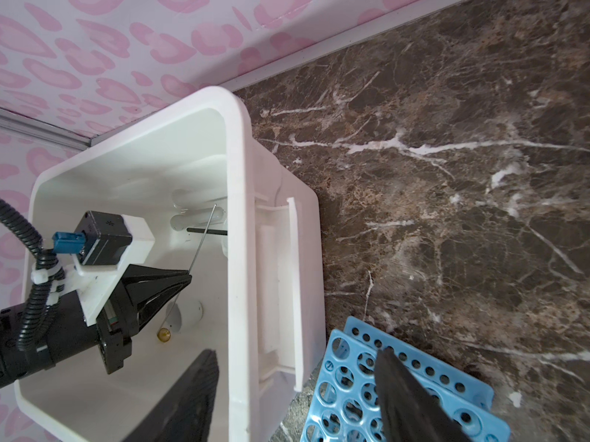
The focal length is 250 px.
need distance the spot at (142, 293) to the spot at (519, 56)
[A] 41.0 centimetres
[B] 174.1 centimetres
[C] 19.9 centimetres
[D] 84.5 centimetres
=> A
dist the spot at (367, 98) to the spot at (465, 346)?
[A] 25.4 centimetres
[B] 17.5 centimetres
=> A
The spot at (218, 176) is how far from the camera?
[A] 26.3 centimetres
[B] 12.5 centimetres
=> A
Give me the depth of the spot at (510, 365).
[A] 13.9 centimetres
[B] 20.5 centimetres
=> B
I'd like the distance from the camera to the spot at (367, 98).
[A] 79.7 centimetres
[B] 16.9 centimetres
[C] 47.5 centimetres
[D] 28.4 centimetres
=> D
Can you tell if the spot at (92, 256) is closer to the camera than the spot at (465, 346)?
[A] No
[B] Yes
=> B
